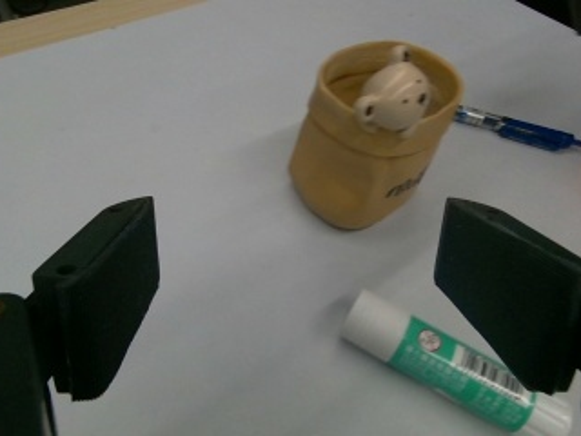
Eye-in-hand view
What's the camera's distance to the spot at (x=572, y=89)?
roughly 0.346 meters
Along the viewing direction, how far away is the spot at (x=11, y=197)?
roughly 0.227 meters
Using depth, how far is the spot at (x=474, y=115) from the glue stick located at (x=451, y=373)?
roughly 0.205 meters
Judging from the image, how far is the spot at (x=273, y=169) from the spot at (x=331, y=411)?
roughly 0.148 meters
hey which is further back, the spot at (x=166, y=238) or the glue stick located at (x=451, y=373)
the spot at (x=166, y=238)
Depth check: is the spot at (x=331, y=411) in front of the spot at (x=273, y=169) from the camera's point of view? (yes/no)
yes
